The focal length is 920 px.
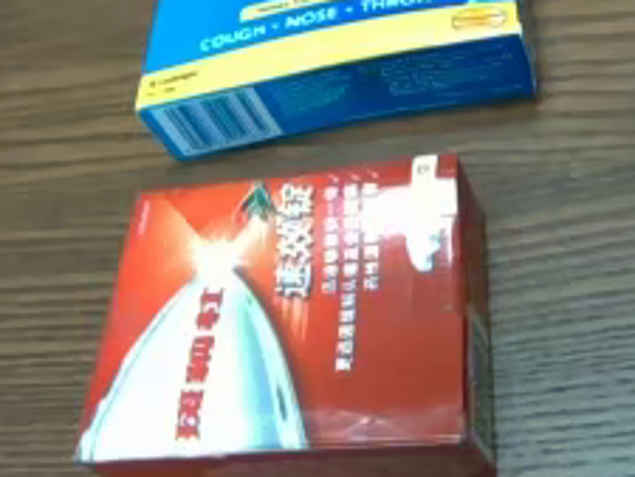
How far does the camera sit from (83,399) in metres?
0.25

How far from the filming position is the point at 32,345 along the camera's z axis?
0.878 ft

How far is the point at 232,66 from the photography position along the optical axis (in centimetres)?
25.6

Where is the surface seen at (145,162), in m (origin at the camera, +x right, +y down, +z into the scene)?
(-0.053, -0.024, 0.290)

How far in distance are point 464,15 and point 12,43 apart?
0.611 ft

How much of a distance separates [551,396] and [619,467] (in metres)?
0.02

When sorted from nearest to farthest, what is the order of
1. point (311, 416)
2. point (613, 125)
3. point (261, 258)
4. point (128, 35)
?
point (311, 416)
point (261, 258)
point (613, 125)
point (128, 35)

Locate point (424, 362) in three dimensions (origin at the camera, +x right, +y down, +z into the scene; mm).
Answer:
(23, 25, 193)

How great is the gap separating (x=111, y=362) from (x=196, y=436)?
31 millimetres

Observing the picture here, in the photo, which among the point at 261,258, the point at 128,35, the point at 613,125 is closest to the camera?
the point at 261,258

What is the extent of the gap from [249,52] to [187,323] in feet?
0.27

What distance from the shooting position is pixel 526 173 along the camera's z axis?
9.55 inches

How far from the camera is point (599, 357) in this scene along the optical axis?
0.21 meters

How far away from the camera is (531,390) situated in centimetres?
21.4

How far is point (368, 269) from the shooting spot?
208 millimetres

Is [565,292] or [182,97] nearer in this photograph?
[565,292]

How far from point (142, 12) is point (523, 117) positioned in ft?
0.49

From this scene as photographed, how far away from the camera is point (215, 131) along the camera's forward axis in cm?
27.0

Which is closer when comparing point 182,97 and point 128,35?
point 182,97

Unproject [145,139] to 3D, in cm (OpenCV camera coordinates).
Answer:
(-5.4, -3.2, 29.5)

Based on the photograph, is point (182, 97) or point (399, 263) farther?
point (182, 97)

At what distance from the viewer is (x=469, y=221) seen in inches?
8.55

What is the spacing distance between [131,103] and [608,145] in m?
0.16
